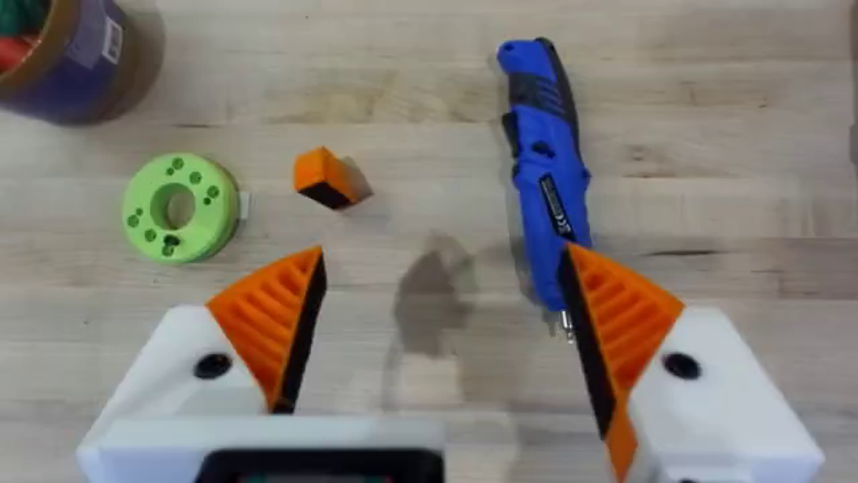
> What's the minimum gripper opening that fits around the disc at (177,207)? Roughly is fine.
4 inches
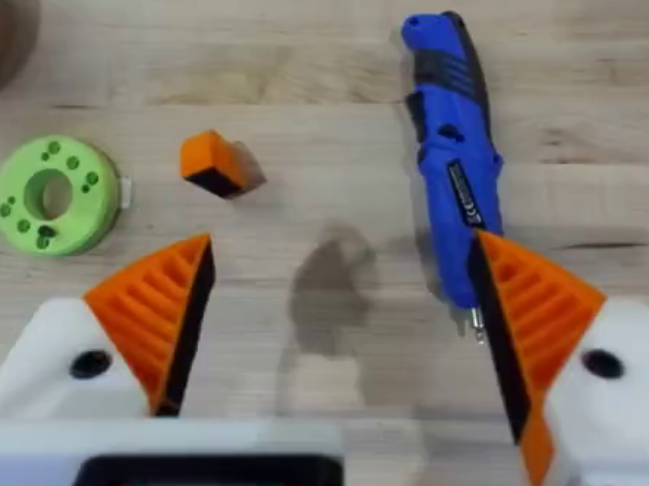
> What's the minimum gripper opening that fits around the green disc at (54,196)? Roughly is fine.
4 inches
